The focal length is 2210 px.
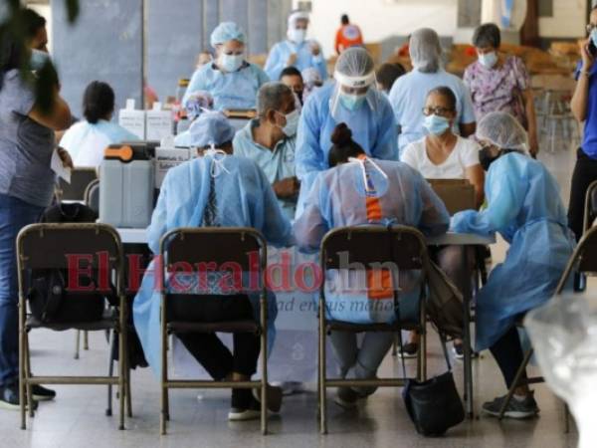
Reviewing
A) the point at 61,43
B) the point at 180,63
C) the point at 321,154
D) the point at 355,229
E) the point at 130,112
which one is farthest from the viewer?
the point at 180,63

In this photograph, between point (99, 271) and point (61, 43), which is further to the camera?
point (61, 43)

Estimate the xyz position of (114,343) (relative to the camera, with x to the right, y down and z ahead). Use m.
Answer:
(-0.67, 0.44, 8.06)

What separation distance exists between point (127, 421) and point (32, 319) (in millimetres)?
547

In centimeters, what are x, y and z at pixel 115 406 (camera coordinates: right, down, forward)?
(-68, 68, 818)

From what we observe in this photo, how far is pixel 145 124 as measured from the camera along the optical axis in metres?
13.1

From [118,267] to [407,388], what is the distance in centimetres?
106

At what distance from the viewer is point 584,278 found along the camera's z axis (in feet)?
26.4

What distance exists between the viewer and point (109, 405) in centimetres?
800

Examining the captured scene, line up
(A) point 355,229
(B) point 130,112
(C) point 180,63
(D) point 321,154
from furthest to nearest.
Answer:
(C) point 180,63, (B) point 130,112, (D) point 321,154, (A) point 355,229

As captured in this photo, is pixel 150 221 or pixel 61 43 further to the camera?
pixel 61 43

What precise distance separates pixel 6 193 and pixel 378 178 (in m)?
1.34

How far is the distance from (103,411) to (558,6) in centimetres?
4056

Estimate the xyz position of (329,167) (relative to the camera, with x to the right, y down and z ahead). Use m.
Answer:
(0.12, -0.22, 8.70)

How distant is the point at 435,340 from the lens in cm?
1026

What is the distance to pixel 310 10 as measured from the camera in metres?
47.7

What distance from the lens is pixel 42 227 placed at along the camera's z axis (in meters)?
7.29

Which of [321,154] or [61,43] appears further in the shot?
[61,43]

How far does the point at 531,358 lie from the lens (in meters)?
7.82

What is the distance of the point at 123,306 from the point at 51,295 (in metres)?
0.25

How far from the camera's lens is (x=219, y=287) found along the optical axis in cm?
743

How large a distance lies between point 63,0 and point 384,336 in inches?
213

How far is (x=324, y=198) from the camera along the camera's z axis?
765 centimetres
